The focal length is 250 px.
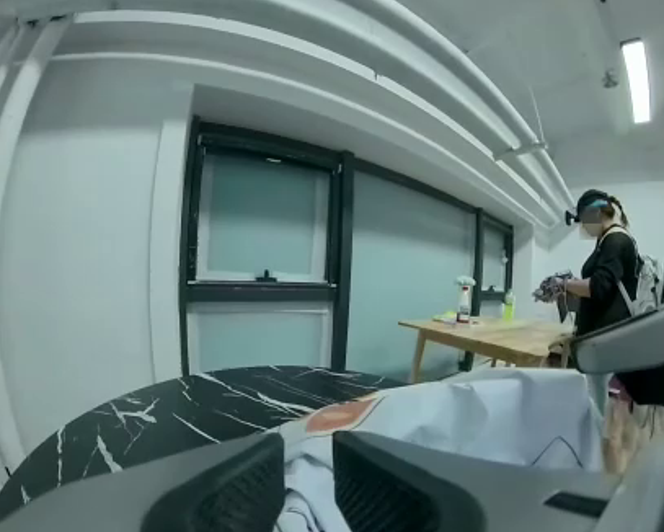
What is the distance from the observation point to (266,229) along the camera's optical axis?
133.1cm

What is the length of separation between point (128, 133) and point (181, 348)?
3.176 ft

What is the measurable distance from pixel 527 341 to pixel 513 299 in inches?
33.11

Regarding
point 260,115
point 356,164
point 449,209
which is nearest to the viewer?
point 260,115

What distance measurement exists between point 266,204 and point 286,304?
1.852 feet

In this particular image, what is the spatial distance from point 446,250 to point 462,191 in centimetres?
52.0

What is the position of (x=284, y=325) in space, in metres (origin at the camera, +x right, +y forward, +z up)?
(-0.267, 1.349, -0.336)

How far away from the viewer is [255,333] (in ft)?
4.123

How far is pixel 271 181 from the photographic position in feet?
4.420

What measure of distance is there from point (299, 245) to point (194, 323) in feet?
2.361

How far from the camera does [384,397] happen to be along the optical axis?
21.5 cm

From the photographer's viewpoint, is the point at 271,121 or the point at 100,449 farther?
the point at 271,121

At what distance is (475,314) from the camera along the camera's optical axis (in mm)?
2287

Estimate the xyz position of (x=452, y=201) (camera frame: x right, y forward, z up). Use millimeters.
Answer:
(1081, 2154, 596)

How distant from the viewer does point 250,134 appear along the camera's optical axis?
1.230 meters

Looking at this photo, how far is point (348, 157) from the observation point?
150.6 centimetres

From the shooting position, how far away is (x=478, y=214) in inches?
92.86

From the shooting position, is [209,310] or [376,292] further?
[376,292]

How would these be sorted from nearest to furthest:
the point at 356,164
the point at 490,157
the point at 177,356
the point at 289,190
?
the point at 177,356, the point at 289,190, the point at 356,164, the point at 490,157

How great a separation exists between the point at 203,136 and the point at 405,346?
6.318 feet

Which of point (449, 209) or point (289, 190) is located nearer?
point (289, 190)

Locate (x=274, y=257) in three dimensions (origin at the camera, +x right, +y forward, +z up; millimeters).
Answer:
(-315, 1352, 54)

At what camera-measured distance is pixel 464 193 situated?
2.052 metres
